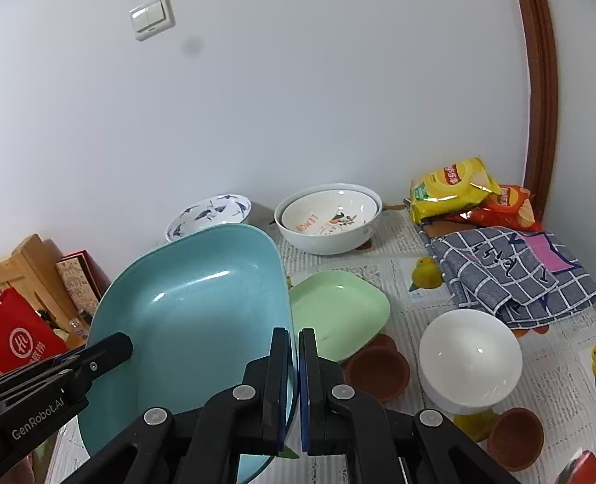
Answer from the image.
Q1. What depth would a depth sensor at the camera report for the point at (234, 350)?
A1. Along the camera's viewing axis, the point at (234, 350) is 14.2 cm out.

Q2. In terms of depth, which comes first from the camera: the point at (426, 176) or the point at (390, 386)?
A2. The nearer to the camera, of the point at (426, 176) and the point at (390, 386), is the point at (390, 386).

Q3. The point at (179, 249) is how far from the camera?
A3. The camera is separated from the point at (179, 249) by 17.9 cm.

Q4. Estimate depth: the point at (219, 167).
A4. The point at (219, 167) appears at a camera distance of 58.6 cm.

